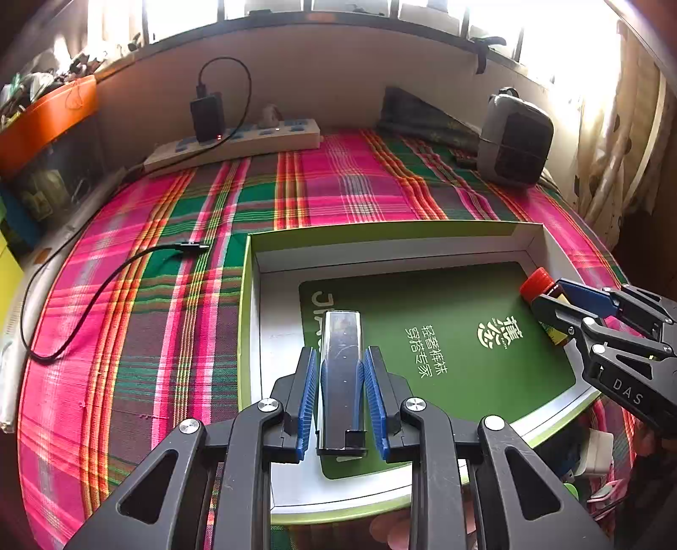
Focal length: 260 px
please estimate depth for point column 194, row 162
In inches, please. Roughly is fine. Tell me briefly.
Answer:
Point column 194, row 162 appears at a camera distance of 11 in.
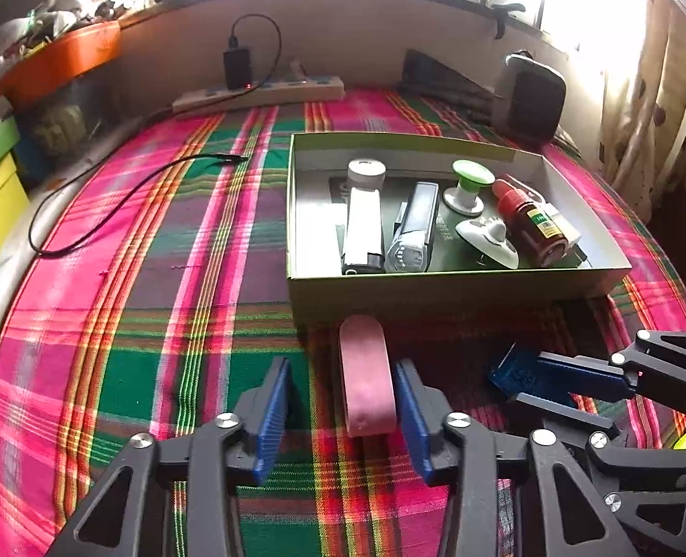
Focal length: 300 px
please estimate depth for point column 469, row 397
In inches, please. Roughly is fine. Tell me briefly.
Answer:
Point column 469, row 397 appears at a camera distance of 5 in.
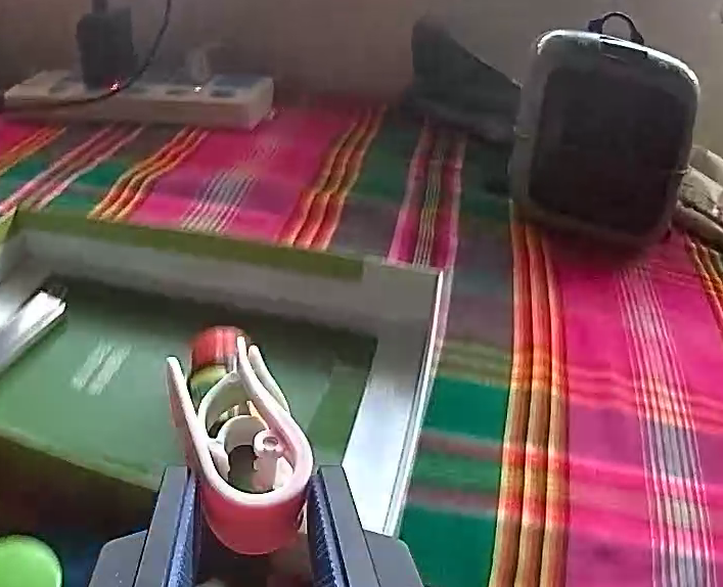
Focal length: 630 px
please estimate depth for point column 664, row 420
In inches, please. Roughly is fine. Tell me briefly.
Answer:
Point column 664, row 420 appears at a camera distance of 11 in.
